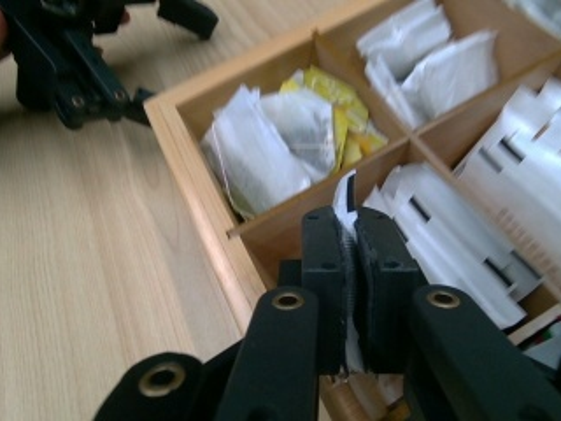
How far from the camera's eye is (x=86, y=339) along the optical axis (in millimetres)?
209

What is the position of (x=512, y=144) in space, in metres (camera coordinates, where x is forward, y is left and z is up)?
(0.119, -0.077, 0.022)

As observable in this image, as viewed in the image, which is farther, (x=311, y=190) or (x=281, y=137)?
(x=281, y=137)

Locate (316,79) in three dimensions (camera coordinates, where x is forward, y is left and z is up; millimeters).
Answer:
(156, -15, 54)

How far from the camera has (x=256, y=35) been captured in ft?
1.001

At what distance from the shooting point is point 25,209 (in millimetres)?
263

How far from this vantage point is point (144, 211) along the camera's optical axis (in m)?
0.241

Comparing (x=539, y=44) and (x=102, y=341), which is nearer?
(x=539, y=44)

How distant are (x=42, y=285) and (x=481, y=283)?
23.3 centimetres

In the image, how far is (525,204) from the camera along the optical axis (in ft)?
0.364

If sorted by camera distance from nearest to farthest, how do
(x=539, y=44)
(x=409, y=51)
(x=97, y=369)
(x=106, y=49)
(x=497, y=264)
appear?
(x=497, y=264), (x=539, y=44), (x=409, y=51), (x=97, y=369), (x=106, y=49)

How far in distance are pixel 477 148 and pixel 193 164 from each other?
0.335ft

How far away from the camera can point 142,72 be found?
310 millimetres

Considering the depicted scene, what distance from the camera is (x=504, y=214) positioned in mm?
116

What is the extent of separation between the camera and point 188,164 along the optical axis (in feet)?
0.486

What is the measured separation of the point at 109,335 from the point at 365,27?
0.201 meters

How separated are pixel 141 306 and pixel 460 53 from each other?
0.654 ft

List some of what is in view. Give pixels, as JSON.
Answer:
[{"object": "white sachet", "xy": [344, 193]}]
